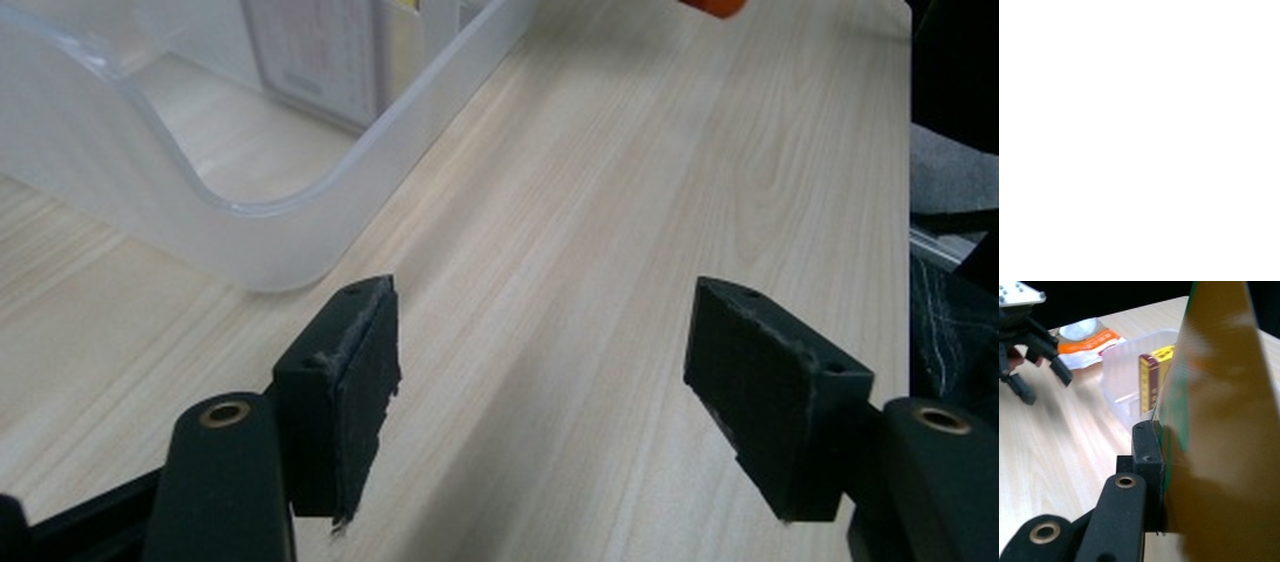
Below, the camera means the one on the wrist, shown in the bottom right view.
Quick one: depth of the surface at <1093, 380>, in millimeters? 461 mm.
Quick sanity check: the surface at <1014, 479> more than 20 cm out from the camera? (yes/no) Yes.
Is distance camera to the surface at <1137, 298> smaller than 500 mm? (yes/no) No.
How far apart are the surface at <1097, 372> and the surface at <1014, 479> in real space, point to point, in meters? 0.245 m.
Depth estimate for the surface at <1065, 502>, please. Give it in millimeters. 293 mm.
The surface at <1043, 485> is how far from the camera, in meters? 0.310 m.
